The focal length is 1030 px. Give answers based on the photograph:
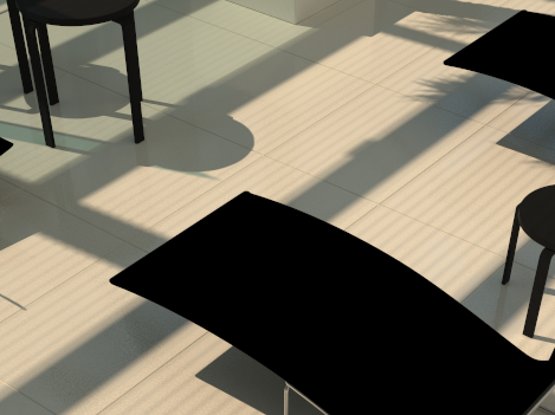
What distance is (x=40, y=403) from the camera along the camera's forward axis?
4.51 meters

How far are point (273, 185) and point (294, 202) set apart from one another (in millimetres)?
211

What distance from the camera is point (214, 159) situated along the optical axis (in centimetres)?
627

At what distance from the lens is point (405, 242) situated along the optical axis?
5554 mm

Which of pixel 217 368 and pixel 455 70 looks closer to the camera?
pixel 217 368

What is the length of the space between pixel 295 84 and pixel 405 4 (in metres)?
1.49

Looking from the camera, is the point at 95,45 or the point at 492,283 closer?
the point at 492,283

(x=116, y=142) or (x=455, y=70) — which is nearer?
(x=116, y=142)

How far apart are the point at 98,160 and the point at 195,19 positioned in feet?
6.42

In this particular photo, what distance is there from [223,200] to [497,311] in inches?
66.6

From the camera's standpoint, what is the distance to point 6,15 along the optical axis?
7896mm

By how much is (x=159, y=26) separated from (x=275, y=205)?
3114 millimetres

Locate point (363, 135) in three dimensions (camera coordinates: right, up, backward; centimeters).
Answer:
(52, 41, -650)

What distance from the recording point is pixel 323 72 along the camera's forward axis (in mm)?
7186

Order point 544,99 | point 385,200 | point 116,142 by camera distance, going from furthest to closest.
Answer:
point 544,99, point 116,142, point 385,200

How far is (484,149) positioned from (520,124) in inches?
15.6

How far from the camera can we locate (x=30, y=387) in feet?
15.1

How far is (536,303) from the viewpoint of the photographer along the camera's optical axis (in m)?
4.79

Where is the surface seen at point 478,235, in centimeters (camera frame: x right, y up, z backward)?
(107, -15, -561)

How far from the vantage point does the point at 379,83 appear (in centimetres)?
706

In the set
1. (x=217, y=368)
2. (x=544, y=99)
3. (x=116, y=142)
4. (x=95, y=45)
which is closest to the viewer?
(x=217, y=368)

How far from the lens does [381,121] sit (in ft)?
21.8

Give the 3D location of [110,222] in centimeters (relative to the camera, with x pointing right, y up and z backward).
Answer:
(-90, -9, -571)
